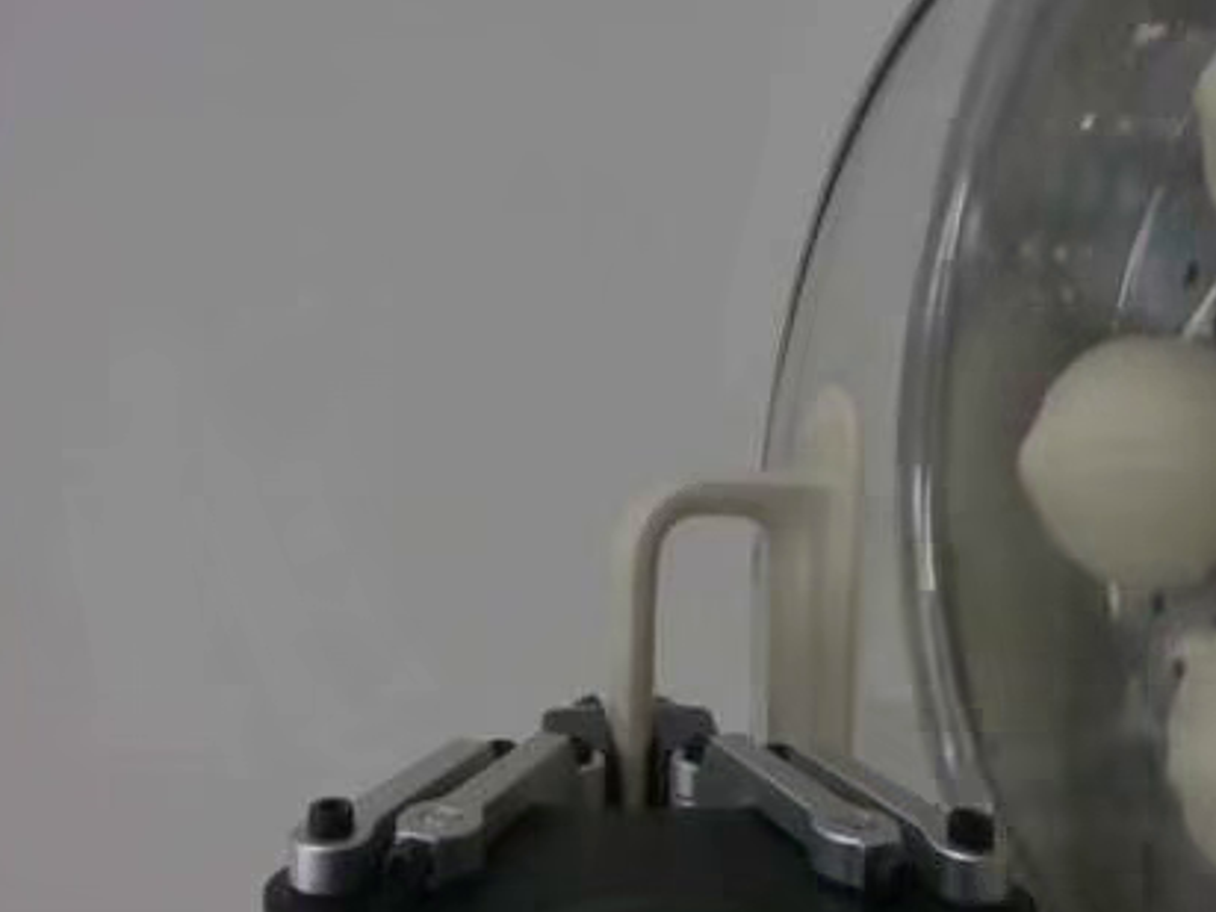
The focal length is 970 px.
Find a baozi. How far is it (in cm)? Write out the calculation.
Position in the image: (1143, 461)
Edges: (1143, 337), (1143, 594)
Size in pixels = 594 − 337 = 257 px
Physical size ≈ 7.6 cm
Distance from the camera = focal length × physical size / size in pixels = 970 × 7.6 / 257 = 28.7 cm
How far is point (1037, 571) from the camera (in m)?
0.311
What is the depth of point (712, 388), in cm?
54.1
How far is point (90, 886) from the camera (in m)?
0.564
